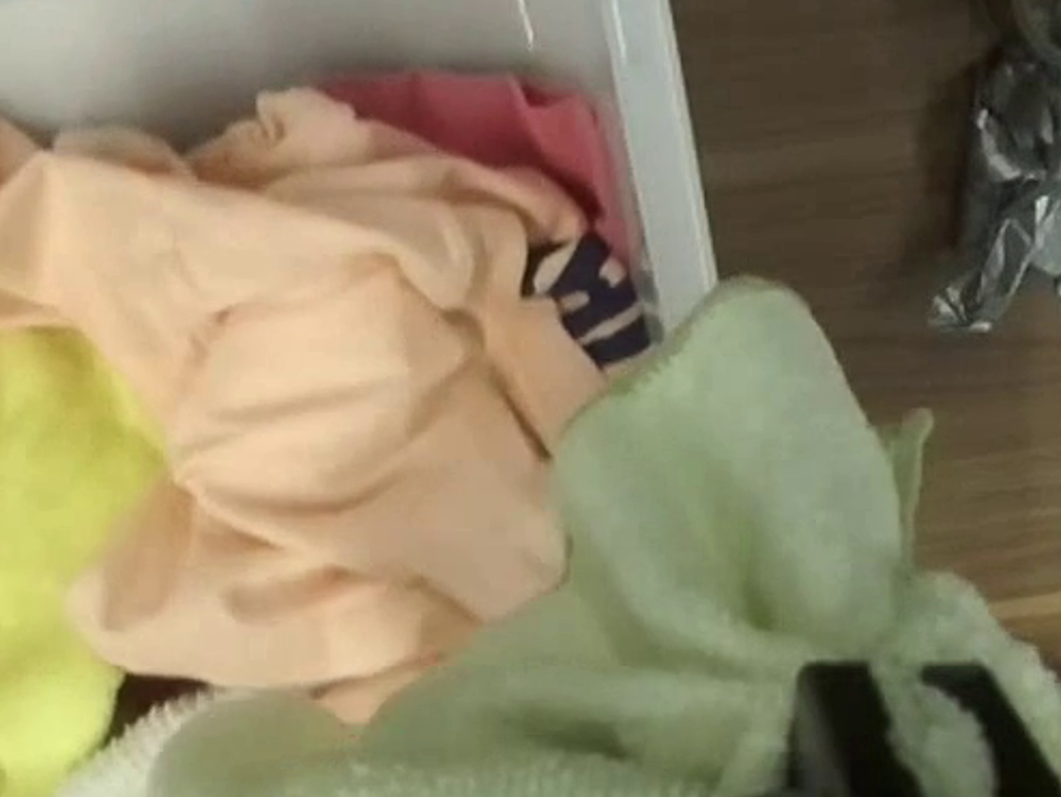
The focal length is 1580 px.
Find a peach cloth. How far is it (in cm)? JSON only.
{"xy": [280, 269], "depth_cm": 37.1}
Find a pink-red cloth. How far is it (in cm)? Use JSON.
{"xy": [510, 123], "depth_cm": 40.4}
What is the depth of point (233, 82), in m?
0.41
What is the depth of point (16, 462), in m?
0.43
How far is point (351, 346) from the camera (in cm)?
38.6
